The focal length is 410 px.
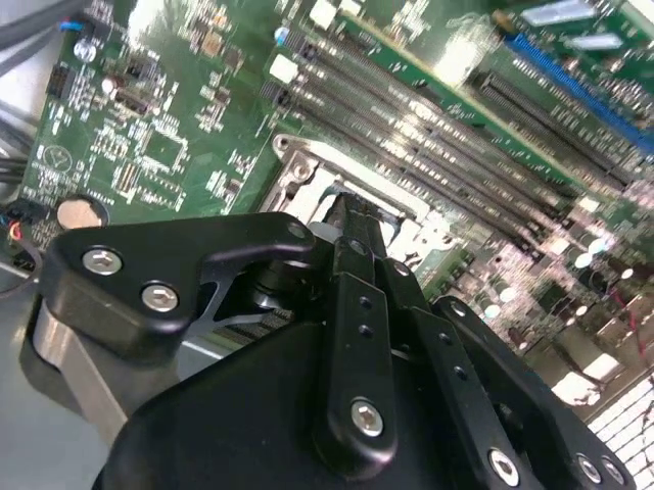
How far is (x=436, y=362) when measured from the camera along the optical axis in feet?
0.271

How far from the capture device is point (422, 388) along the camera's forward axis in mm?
83

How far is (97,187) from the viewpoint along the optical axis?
7.42 inches

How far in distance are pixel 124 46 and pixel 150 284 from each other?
0.137m

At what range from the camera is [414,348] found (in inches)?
3.57

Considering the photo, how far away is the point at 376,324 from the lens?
0.282 ft

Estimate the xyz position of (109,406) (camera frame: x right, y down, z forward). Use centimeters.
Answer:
(-3.3, 2.5, 6.2)

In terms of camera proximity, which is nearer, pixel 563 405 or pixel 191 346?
pixel 563 405

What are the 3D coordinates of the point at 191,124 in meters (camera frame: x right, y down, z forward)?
(-0.059, -0.052, 0.177)

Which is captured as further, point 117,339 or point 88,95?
point 88,95

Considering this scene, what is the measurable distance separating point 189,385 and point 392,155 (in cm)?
14.6

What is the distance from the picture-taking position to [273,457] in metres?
0.057

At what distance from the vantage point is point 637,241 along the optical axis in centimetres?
20.9

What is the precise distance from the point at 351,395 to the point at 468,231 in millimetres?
157

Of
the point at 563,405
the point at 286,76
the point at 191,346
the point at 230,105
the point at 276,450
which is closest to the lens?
the point at 276,450

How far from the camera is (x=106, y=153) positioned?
0.596 ft

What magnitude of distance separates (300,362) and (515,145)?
133 mm

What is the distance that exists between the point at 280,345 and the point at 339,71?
0.418ft

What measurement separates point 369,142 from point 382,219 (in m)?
0.036

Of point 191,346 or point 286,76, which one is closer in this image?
point 286,76

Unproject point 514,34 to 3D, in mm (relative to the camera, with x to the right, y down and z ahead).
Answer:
(75, -83, 158)

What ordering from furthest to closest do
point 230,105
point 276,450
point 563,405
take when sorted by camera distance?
point 230,105 → point 563,405 → point 276,450

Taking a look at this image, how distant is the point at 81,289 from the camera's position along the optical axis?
0.210 feet
